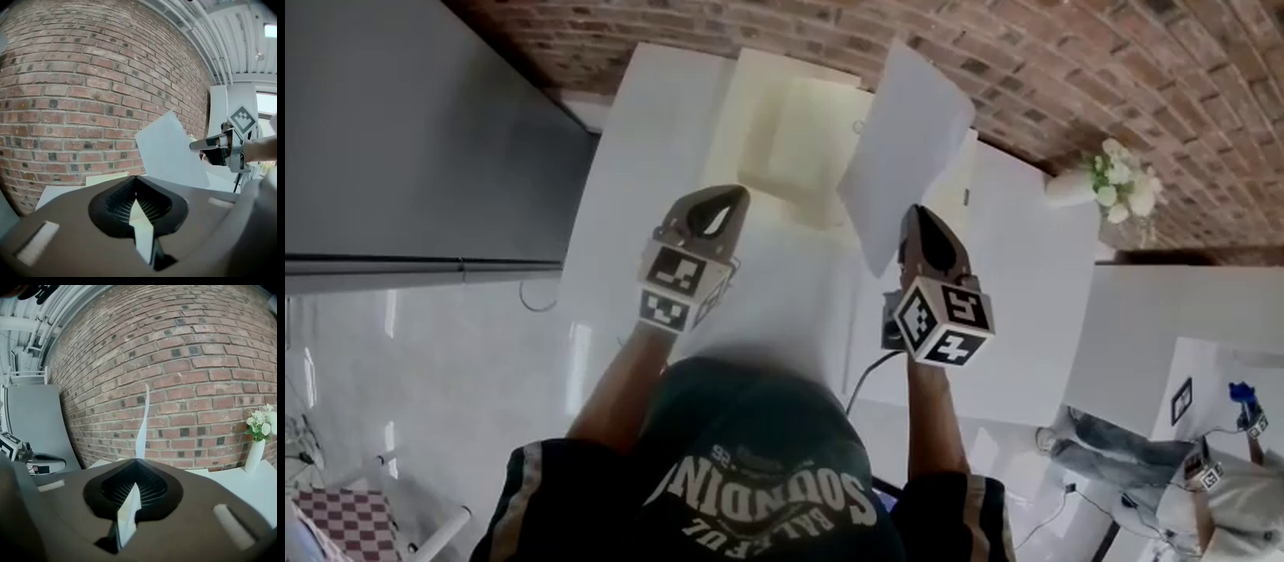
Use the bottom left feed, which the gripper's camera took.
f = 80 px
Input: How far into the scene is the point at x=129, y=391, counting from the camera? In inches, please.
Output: about 15.5 in
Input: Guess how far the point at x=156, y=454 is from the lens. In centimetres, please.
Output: about 43.1 cm
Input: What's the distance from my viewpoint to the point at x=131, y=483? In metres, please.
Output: about 0.098 m
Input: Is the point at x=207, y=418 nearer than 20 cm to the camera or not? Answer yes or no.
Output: no
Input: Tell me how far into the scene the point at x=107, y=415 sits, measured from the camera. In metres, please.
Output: about 0.485 m
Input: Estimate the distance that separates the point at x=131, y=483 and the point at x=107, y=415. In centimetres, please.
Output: about 44.8 cm
